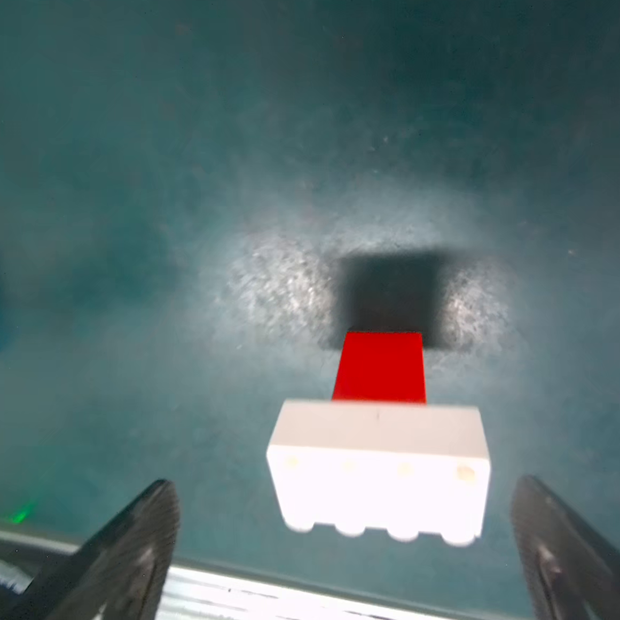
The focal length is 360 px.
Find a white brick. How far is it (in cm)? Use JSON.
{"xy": [376, 466], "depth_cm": 10.6}
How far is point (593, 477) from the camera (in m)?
0.175
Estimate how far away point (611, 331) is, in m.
0.139
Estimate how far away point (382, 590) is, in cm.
25.6
